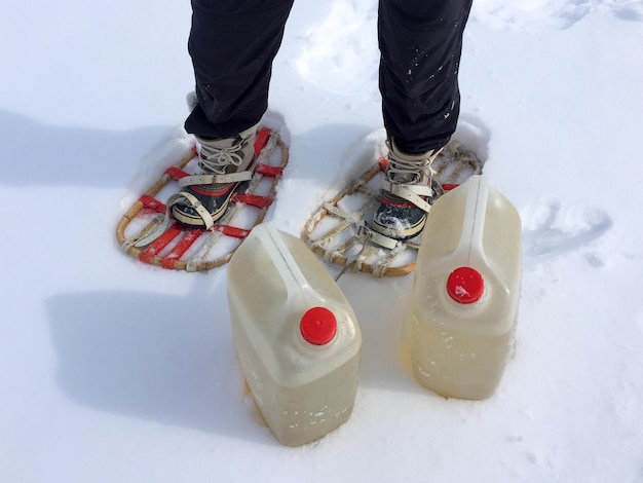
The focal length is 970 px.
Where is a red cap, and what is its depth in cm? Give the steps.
Pixel: (318, 326)
Endpoints: (314, 344), (322, 307)
Apparent span = √((322 − 314)² + (344 − 307)²) = 38 px
True span ≈ 6.0 cm
Distance from the camera = focal length × true span ÷ apparent span = 970 × 6.0 ÷ 38 = 153.2 cm
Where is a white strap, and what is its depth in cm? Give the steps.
Pixel: (215, 179)
Endpoints: (179, 182), (252, 175)
Apparent span = √((252 − 179)² + (182 − 175)²) = 73 px
True span ≈ 15.7 cm
Distance from the camera = focal length × true span ÷ apparent span = 970 × 15.7 ÷ 73 = 208.6 cm
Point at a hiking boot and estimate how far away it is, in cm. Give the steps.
Pixel: (215, 179)
Endpoints: (183, 223), (257, 124)
Apparent span = √((257 − 183)² + (223 − 124)²) = 124 px
True span ≈ 26.3 cm
Distance from the camera = focal length × true span ÷ apparent span = 970 × 26.3 ÷ 124 = 205.7 cm
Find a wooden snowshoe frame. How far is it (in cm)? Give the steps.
Pixel: (354, 223)
Endpoints: (317, 254), (476, 155)
Apparent span = √((476 − 317)² + (254 − 155)²) = 187 px
True span ≈ 39.1 cm
Distance from the camera = focal length × true span ÷ apparent span = 970 × 39.1 ÷ 187 = 202.8 cm
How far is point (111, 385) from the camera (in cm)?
180.8
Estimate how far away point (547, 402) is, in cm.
176.0
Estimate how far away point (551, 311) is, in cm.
187.4
